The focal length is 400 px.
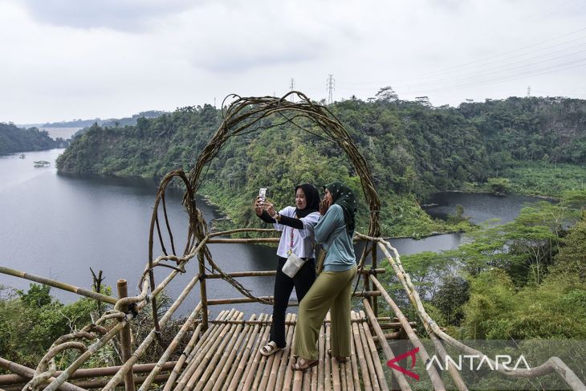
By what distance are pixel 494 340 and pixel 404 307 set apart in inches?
208

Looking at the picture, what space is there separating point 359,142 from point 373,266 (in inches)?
1226

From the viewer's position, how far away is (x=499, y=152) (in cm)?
4653

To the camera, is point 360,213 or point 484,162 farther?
point 484,162

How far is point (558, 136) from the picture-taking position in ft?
155

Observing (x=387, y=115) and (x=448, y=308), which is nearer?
(x=448, y=308)

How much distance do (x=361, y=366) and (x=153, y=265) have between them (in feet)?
4.37

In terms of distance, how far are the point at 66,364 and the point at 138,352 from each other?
691 cm

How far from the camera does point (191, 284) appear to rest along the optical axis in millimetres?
2914

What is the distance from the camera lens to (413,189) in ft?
112

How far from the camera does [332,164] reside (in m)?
28.9

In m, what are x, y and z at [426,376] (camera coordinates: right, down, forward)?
(2.96, 4.00, 8.80)

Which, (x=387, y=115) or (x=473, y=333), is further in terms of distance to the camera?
(x=387, y=115)

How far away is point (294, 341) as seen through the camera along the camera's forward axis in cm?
252

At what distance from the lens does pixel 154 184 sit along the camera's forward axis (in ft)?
147

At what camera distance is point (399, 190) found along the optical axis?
108 ft

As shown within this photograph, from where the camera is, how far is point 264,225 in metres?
24.5

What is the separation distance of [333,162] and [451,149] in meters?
21.3

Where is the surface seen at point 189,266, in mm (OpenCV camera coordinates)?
(-5867, 3987, 22438)

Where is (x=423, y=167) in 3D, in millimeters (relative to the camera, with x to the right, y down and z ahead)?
(13165, -2835, 40125)

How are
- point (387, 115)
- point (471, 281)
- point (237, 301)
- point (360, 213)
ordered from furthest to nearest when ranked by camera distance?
point (387, 115)
point (360, 213)
point (471, 281)
point (237, 301)

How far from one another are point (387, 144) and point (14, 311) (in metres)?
30.5

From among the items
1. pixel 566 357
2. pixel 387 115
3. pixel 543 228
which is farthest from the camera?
pixel 387 115
